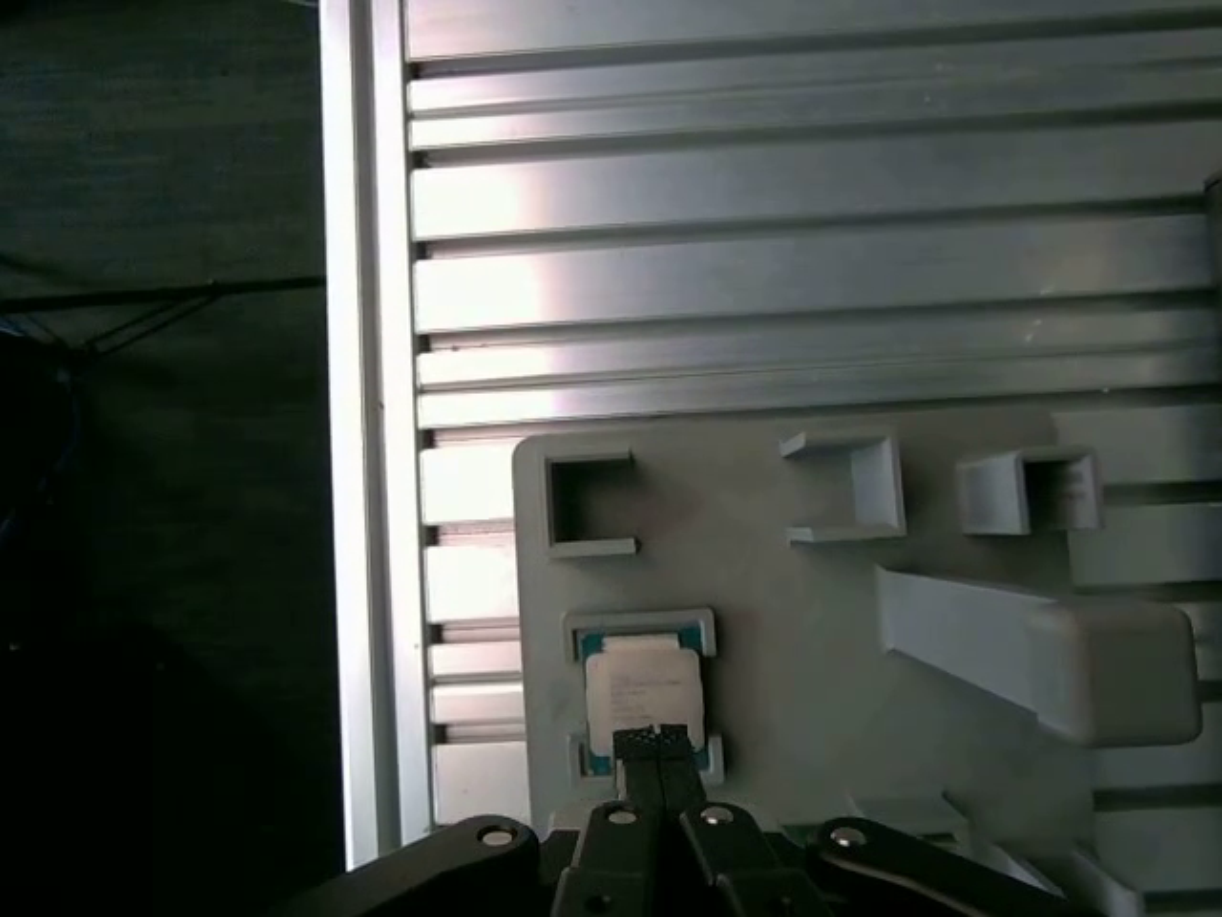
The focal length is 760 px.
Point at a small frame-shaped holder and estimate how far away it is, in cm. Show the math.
Pixel: (1041, 488)
Opposite edges: (957, 490), (1100, 490)
Apparent span = 1100 − 957 = 143 px
True span ≈ 4.9 cm
Distance from the camera = focal length × true span / apparent span = 760 × 4.9 / 143 = 26.0 cm
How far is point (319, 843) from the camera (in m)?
1.118
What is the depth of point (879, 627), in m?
0.295
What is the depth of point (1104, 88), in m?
0.316
